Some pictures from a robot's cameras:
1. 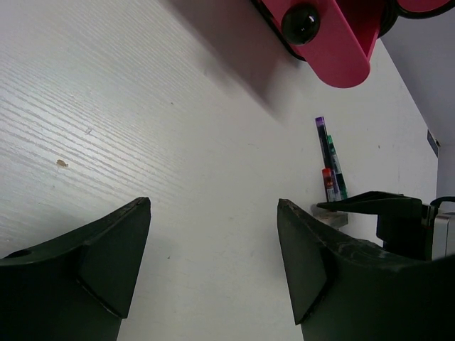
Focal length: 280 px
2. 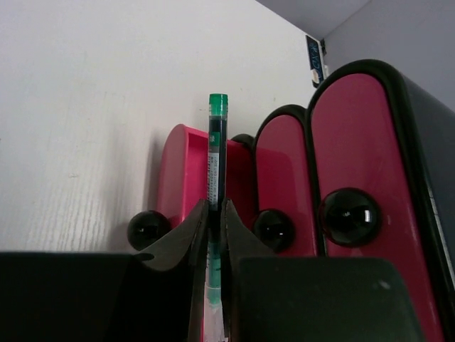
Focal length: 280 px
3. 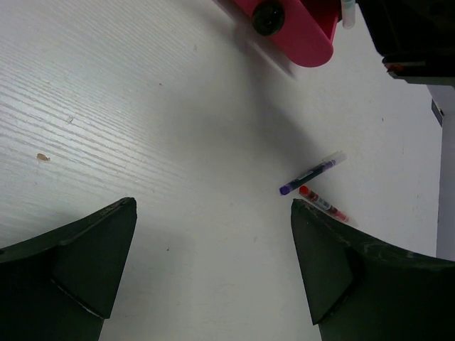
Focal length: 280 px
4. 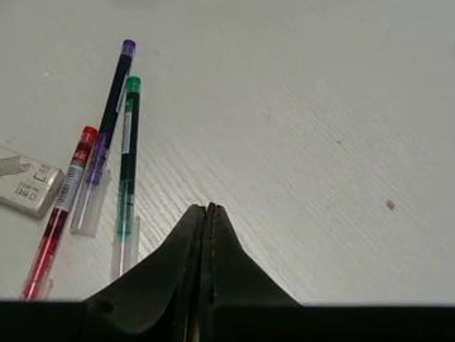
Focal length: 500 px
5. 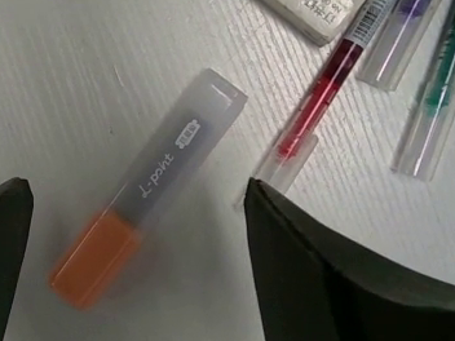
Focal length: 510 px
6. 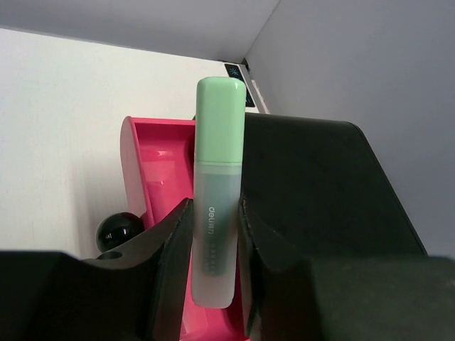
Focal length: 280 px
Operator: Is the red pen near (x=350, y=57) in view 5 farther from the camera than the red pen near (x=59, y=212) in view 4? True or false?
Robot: false
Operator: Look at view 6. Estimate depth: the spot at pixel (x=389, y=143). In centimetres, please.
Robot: 37.8 cm
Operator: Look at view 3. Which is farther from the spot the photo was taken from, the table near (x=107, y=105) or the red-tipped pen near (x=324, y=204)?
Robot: the red-tipped pen
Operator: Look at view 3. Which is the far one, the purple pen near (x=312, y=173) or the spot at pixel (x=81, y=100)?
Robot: the purple pen near (x=312, y=173)
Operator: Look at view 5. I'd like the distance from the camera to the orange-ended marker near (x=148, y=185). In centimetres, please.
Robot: 20.9 cm
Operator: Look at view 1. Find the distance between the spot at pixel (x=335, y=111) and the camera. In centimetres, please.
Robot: 42.9 cm
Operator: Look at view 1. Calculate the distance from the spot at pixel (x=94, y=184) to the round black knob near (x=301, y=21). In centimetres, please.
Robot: 19.9 cm
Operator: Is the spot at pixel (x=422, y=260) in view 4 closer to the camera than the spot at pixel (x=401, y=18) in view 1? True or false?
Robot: true
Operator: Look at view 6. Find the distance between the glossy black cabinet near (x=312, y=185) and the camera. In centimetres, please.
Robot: 23.4 cm
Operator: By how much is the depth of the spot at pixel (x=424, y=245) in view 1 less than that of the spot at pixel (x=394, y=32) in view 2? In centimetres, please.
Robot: 16.8 cm
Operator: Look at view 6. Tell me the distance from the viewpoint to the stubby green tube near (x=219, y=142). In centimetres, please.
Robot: 13.6 cm
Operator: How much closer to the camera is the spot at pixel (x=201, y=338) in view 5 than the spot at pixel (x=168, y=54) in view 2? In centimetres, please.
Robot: 6.9 cm
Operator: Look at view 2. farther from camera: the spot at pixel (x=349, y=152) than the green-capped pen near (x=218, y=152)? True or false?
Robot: true
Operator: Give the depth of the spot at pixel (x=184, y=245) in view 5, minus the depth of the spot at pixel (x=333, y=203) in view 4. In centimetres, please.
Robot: -10.5 cm
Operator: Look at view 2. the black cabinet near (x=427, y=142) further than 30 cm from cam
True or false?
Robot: false
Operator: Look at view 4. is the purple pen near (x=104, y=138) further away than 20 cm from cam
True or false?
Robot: true
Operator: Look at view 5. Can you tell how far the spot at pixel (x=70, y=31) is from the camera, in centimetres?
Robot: 21.3 cm
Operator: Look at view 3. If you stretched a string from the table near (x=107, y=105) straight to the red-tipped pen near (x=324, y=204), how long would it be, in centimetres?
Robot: 28.9 cm
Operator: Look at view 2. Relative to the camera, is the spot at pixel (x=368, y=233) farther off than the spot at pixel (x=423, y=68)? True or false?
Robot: false
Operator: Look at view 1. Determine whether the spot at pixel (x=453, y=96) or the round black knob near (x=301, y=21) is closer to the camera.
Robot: the round black knob near (x=301, y=21)
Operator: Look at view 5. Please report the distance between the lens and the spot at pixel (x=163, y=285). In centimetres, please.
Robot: 22.8 cm
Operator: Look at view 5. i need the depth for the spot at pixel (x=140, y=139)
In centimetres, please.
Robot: 22.0 cm
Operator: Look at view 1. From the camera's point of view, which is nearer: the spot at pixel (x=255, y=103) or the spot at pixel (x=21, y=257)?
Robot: the spot at pixel (x=21, y=257)
